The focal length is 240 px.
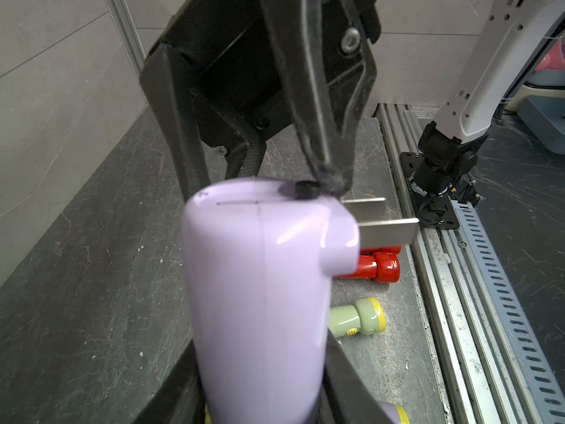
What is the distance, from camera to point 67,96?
46.3 centimetres

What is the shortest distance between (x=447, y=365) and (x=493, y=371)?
5.5 cm

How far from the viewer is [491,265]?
1.462 ft

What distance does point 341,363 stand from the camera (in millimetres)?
79

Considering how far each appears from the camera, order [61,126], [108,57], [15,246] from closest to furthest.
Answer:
[15,246] < [61,126] < [108,57]

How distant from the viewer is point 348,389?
7.0cm

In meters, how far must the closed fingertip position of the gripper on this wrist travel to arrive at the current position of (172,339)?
0.329

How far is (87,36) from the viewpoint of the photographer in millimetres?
492

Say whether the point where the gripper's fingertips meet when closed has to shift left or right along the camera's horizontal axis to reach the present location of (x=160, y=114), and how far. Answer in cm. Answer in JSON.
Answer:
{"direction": "left", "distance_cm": 4.2}

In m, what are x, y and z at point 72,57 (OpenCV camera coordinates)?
(-0.455, -0.314, 0.463)

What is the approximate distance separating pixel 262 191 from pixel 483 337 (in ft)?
1.529

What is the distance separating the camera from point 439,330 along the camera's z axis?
1.262ft

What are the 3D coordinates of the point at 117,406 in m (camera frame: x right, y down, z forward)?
(-0.219, 0.241, 0.305)

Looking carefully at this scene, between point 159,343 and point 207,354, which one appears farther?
point 159,343

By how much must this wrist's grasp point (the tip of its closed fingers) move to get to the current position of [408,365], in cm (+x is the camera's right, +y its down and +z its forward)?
(18.2, 15.4, 25.8)

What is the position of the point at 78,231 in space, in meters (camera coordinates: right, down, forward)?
(-0.414, 0.038, 0.447)

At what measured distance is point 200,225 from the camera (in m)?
0.053

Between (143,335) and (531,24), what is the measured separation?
0.610 m

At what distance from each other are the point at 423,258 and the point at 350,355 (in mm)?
211

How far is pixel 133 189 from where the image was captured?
1.684ft

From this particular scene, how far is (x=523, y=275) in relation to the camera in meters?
0.439

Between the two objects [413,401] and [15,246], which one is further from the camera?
[15,246]

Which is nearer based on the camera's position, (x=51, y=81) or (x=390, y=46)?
(x=51, y=81)

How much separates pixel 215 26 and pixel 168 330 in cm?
39.1

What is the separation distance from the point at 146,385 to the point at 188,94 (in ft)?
1.245

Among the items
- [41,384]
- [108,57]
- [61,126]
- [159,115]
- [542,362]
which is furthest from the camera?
[108,57]

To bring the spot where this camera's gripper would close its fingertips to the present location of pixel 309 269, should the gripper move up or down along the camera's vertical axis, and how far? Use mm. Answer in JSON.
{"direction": "up", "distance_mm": 34}
